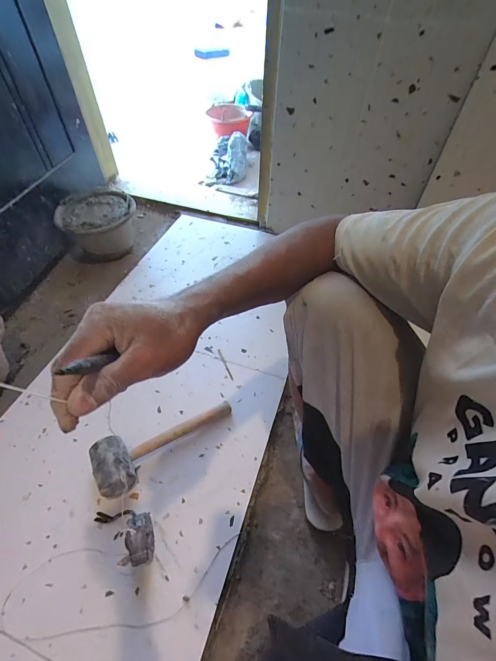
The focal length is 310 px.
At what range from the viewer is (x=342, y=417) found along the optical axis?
357 millimetres

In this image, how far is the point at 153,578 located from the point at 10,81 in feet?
4.154

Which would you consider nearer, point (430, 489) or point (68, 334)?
point (430, 489)

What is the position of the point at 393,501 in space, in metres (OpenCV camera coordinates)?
(0.141, 0.166, 0.297)

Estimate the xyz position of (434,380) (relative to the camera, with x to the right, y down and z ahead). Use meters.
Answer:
(0.173, 0.047, 0.284)

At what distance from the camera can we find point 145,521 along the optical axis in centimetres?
53.9

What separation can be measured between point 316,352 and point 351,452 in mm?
122

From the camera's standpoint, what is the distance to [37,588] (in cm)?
52.6

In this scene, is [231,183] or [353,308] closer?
[353,308]

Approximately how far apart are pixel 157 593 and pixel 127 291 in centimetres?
75.9

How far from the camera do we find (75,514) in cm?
60.0

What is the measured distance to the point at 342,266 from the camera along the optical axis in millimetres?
355

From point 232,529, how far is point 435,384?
498 millimetres

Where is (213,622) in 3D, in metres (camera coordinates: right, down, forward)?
(-0.058, 0.493, 0.517)

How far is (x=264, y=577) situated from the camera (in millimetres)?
559

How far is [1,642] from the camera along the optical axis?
0.483 metres

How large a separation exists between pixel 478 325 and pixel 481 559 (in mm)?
157

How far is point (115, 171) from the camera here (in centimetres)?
140.5

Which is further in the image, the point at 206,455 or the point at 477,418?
the point at 206,455

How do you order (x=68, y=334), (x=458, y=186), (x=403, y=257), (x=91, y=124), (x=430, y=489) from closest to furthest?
1. (x=430, y=489)
2. (x=403, y=257)
3. (x=458, y=186)
4. (x=68, y=334)
5. (x=91, y=124)

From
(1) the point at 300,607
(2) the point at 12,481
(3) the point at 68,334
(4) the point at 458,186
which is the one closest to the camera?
(1) the point at 300,607

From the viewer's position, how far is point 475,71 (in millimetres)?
634

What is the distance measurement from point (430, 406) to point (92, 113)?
1.548 metres
